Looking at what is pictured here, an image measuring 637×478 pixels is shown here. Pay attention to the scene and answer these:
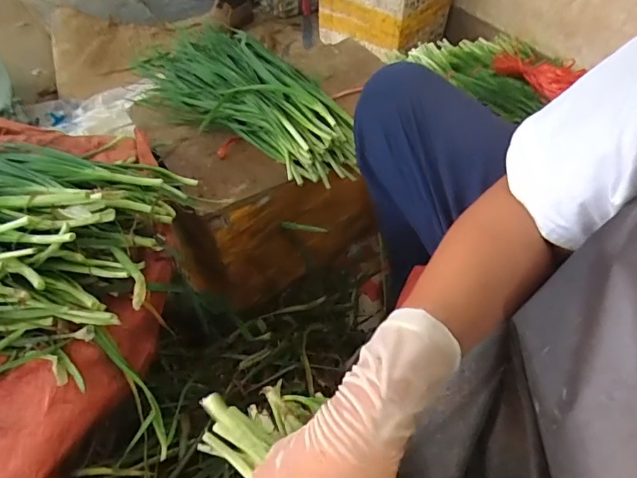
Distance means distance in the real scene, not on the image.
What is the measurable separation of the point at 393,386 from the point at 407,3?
1.364 metres

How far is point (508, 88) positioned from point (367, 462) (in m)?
0.985

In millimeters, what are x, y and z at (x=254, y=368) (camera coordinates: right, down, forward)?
(-89, 179, 621)

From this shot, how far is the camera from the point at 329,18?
1439mm

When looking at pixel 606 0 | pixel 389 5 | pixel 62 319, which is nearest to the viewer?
pixel 62 319

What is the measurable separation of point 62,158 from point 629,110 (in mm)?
505

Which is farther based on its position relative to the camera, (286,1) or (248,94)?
(286,1)

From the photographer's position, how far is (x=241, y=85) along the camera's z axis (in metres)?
0.689

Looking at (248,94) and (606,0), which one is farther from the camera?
(606,0)

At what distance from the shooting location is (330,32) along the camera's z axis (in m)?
1.519

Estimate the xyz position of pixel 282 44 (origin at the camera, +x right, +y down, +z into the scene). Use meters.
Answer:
(-0.121, -0.660, 1.526)

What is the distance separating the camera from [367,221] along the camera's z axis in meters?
1.014

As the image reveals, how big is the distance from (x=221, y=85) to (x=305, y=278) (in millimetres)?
416

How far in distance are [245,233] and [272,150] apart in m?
0.136

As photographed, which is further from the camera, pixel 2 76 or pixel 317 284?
pixel 2 76

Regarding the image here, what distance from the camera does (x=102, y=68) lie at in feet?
4.243

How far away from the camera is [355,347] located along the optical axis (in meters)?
0.721

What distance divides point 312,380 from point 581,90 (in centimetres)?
46.3

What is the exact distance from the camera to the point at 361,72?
92.6 centimetres

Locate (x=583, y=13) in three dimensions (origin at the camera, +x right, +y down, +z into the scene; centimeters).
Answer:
(67.4, -57.3, 114.5)

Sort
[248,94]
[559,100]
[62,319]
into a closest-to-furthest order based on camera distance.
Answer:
1. [559,100]
2. [62,319]
3. [248,94]

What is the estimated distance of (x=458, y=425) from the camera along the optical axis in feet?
1.105

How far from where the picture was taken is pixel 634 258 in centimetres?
21.9
